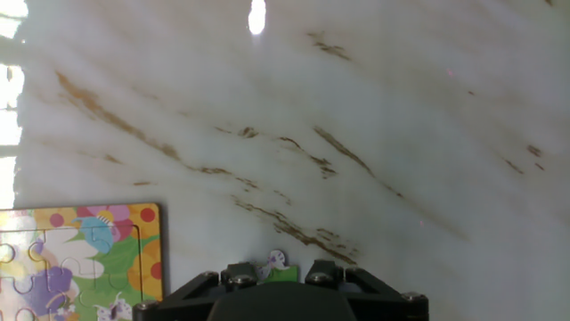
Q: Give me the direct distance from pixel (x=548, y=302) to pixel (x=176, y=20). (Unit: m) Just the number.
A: 0.301
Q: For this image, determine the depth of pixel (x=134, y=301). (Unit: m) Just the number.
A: 0.256
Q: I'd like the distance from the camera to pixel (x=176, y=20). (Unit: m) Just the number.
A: 0.262
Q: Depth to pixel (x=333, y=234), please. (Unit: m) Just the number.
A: 0.261
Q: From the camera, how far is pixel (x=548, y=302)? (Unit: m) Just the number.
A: 0.259
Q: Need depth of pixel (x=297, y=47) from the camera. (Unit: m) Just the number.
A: 0.261
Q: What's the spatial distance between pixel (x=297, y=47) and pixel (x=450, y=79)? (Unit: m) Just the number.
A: 0.100
